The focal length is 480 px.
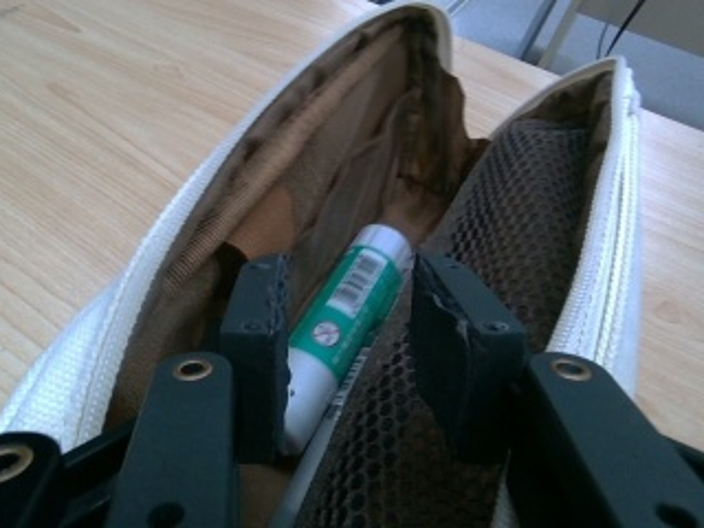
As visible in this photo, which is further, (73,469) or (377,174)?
(377,174)

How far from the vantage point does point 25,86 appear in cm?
25.6

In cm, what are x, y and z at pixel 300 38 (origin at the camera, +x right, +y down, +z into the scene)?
(-3.8, -16.2, 34.0)

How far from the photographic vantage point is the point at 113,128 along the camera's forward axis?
0.811ft

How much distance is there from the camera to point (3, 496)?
0.156 ft

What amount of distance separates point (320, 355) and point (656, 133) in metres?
0.311

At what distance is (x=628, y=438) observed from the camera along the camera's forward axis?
6.0 cm

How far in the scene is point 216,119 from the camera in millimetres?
267

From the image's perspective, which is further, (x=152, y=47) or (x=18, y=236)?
(x=152, y=47)

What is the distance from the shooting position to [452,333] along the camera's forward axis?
0.081 metres

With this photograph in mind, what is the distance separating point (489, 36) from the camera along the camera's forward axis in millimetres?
1842

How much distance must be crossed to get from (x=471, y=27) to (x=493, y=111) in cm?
176.8

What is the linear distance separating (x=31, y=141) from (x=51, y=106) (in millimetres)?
31

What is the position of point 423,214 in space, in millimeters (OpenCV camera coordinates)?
(35, -24, 240)

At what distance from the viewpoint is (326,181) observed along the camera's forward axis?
15.1 centimetres

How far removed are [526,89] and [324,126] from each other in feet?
0.881

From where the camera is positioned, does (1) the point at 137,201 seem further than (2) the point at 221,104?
No
